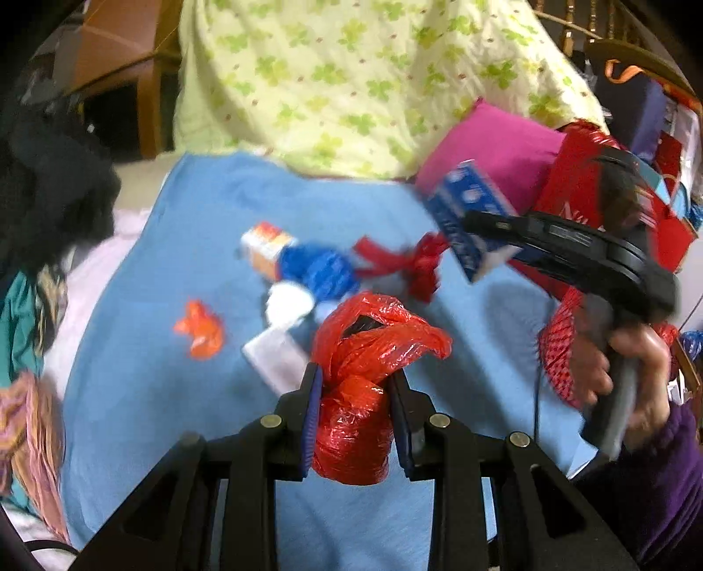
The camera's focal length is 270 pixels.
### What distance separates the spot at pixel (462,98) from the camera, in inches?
about 24.4in

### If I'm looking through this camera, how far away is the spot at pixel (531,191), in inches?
about 16.9in

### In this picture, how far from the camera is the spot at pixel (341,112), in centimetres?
about 76.9cm

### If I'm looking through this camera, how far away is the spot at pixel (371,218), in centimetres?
about 54.7cm

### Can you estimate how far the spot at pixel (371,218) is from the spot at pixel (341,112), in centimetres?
about 53.3cm

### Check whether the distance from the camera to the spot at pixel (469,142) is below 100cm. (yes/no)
yes

